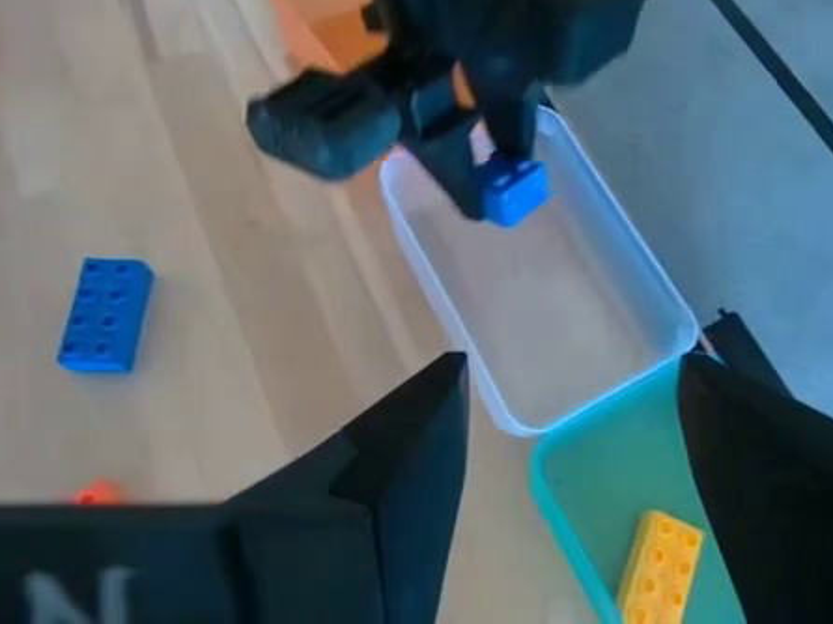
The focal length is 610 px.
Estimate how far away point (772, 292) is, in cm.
139.7
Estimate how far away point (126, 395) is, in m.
0.35
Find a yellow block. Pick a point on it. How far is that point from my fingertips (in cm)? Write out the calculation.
Where the fingertips would meet: pixel (565, 390), depth ≈ 10.9 cm
Yellow block: pixel (662, 565), depth ≈ 34.0 cm
Ahead = object depth − fingertip depth = 34.0 − 10.9 = 23.1 cm
Right of the fingertips ≈ 7.7 cm
Down from the fingertips ≈ 13.8 cm
Distance = √(ahead² + right² + down²) = √(23.1² + 7.7² + 13.8²) = 28.0 cm
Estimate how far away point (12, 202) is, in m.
0.38
